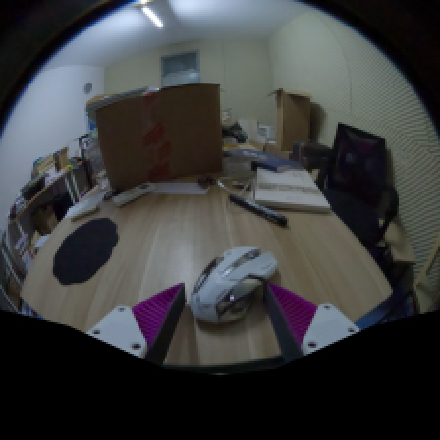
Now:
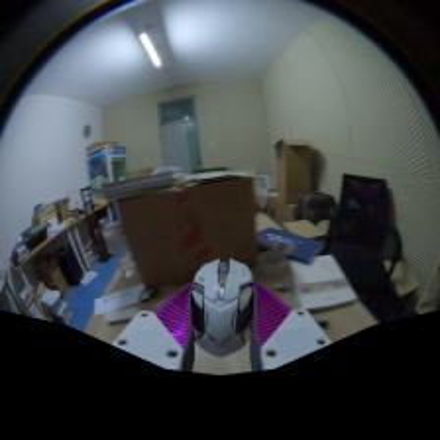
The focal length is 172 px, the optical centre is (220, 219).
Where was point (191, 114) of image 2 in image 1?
[195, 66]
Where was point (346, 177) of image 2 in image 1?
[342, 126]
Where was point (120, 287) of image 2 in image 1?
[92, 195]
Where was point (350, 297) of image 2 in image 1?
[321, 204]
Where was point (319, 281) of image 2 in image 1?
[284, 184]
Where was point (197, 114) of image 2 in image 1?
[200, 66]
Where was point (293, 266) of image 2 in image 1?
[260, 170]
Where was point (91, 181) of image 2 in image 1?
[90, 131]
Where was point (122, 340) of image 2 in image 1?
on the gripper
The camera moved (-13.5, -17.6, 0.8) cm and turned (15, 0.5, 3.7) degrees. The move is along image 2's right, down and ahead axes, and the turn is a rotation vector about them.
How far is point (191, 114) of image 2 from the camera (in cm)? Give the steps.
In image 1: (195, 66)
Lens distortion: too large to triangulate
Depth ≈ 332.9 cm
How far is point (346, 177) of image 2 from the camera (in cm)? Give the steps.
In image 1: (342, 126)
Lens distortion: too large to triangulate
Depth ≈ 108.1 cm
